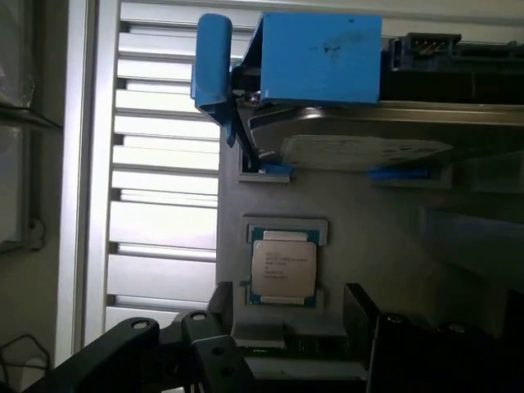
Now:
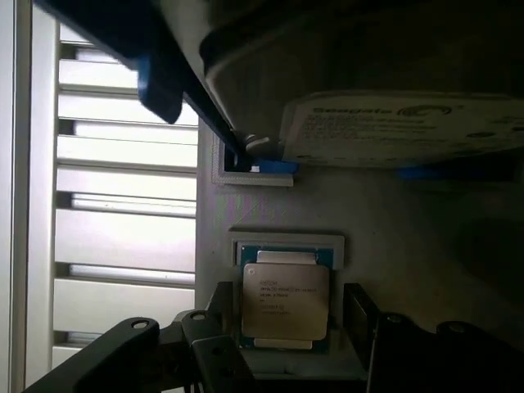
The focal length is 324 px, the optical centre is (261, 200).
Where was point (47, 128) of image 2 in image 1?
[106, 141]
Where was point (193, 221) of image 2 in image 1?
[215, 210]
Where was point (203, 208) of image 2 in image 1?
[223, 199]
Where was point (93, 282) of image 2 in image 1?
[138, 257]
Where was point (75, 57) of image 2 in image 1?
[125, 87]
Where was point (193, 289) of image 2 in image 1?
[214, 262]
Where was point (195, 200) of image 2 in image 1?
[216, 194]
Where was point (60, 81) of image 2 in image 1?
[116, 105]
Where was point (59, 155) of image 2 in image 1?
[114, 161]
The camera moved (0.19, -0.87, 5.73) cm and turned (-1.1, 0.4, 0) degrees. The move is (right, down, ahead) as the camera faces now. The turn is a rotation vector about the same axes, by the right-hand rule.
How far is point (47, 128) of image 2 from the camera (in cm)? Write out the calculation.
Match in image 1: (106, 141)
Lens distortion: small
Corrected for the turn = (106, 141) rotated by (1.1, -0.4, 0) degrees = (103, 134)
Disparity in x = 103 - 47 = 56 px
Pixels from centre = 103 - 261 = -158 px
Depth = (focal length * move right - pixels from centre * move ahead) / disparity = (324 * 0.19 - (-158) * 5.73) / 56 = (61.56 - (-905.34)) / 56 = 966.9 / 56 = 17.3 cm
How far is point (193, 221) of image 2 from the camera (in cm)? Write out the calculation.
Match in image 1: (215, 210)
Lens distortion: small
Corrected for the turn = (215, 210) rotated by (1.1, -0.4, 0) degrees = (213, 204)
Disparity in x = 213 - 193 = 20 px
Pixels from centre = 213 - 261 = -48 px
Depth = (focal length * move right - pixels from centre * move ahead) / disparity = (324 * 0.19 - (-48) * 5.73) / 20 = (61.56 - (-275.04)) / 20 = 336.6 / 20 = 16.8 cm
